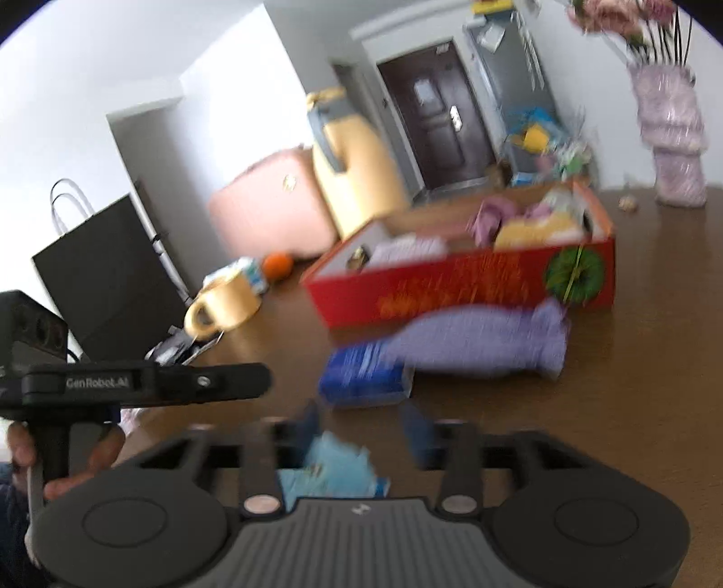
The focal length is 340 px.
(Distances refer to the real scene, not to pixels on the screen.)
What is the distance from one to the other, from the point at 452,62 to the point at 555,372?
4.866 m

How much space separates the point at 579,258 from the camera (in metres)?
0.233

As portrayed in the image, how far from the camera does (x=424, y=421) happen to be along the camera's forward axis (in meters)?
0.108

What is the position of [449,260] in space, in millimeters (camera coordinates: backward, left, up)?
(-288, -78, 57)

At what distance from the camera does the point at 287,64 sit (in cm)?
222.9

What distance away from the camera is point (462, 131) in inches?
154.45

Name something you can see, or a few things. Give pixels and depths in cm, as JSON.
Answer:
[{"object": "red cardboard box", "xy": [452, 281], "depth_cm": 30.1}, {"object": "blue packet", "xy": [366, 375], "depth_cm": 26.3}, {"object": "purple fabric pouch", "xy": [488, 339], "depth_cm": 22.4}, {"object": "yellow mug", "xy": [225, 303], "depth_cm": 54.0}]

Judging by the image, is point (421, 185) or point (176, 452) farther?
point (421, 185)

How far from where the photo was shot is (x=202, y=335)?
0.538m

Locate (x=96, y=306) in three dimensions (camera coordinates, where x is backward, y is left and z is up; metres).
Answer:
(-0.490, 0.505, 0.035)

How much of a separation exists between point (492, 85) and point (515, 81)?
214mm

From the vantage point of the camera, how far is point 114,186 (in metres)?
2.125

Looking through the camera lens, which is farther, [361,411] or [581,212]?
[581,212]

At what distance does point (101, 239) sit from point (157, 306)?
0.188 meters

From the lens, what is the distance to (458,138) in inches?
157.95

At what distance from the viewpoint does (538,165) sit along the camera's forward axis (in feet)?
7.441

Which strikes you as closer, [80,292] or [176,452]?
[176,452]

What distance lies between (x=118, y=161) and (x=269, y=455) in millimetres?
3294
